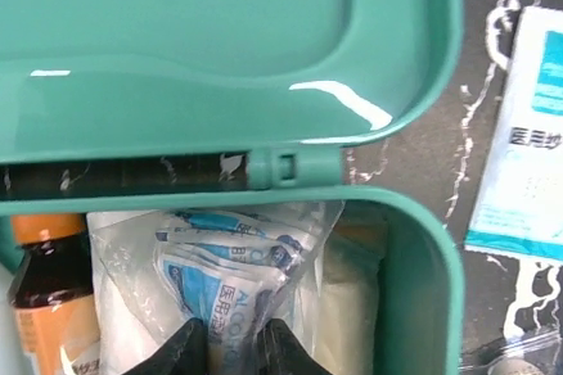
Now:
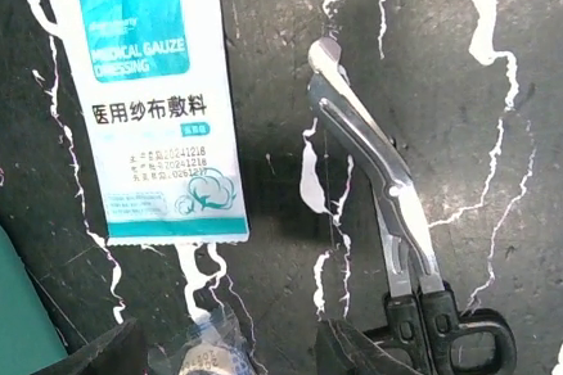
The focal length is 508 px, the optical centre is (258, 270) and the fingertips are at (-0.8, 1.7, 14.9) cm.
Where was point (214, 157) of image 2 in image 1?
out of view
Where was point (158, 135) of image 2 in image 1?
[562, 166]
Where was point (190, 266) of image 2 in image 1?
[526, 285]
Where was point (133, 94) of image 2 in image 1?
[556, 127]
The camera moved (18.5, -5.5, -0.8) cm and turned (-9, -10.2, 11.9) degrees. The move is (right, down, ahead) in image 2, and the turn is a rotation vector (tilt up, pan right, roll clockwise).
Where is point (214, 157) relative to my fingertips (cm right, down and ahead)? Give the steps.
Match in image 1: out of view, so can't triangulate
Depth ≈ 18.5 cm
Right of the camera = (x − centre x) × depth ÷ focal length = (214 − 258) × 18.5 ÷ 508 = -1.6 cm
Down from the camera = (y − centre y) × depth ÷ focal length = (157 − 270) × 18.5 ÷ 508 = -4.1 cm
From the fingertips = (right, down, depth) − fingertips = (-1.6, -4.1, 18.5) − (-0.8, 1.7, 14.9) = (-0.8, -5.8, 3.6) cm
Would the fingertips close on that exact spot? no
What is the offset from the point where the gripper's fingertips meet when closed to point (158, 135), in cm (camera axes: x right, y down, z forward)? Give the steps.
Match in image 1: (562, 166)
Lens distortion: small
Corrected for the turn = (562, 166) rotated by (9, 10.2, -11.9) degrees = (681, -27)
Shift in x = 681 − 158 = 523 px
Pixels from centre = 681 − 258 = 423 px
Depth = (focal length × move right − pixels from centre × move ahead) ÷ shift = (508 × 18.5 − 423 × (-0.8)) ÷ 523 = (9398 − (-338.4)) ÷ 523 = 9736.4 ÷ 523 = 18.6 cm
Right of the camera = (x − centre x) × depth ÷ focal length = (158 − 258) × 18.6 ÷ 508 = -3.7 cm
Down from the camera = (y − centre y) × depth ÷ focal length = (135 − 270) × 18.6 ÷ 508 = -4.9 cm
From the fingertips = (right, down, depth) − fingertips = (-3.7, -4.9, 18.6) − (-0.8, 1.7, 14.9) = (-2.9, -6.6, 3.7) cm
Would the fingertips close on that exact spot? no
